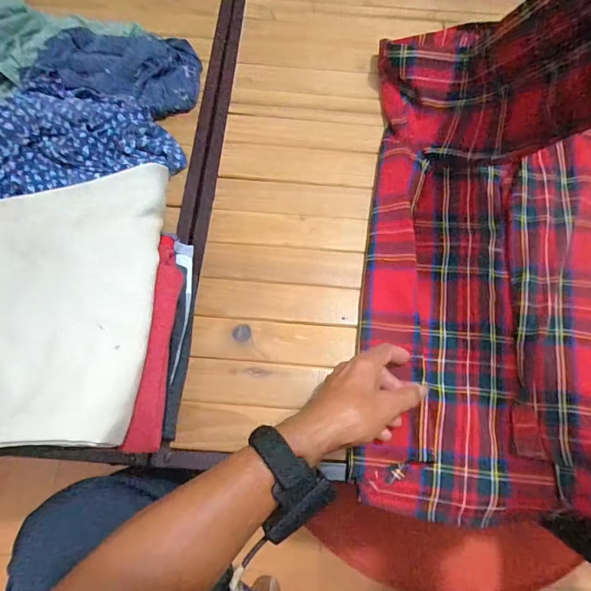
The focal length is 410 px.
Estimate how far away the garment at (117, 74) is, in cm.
59.4
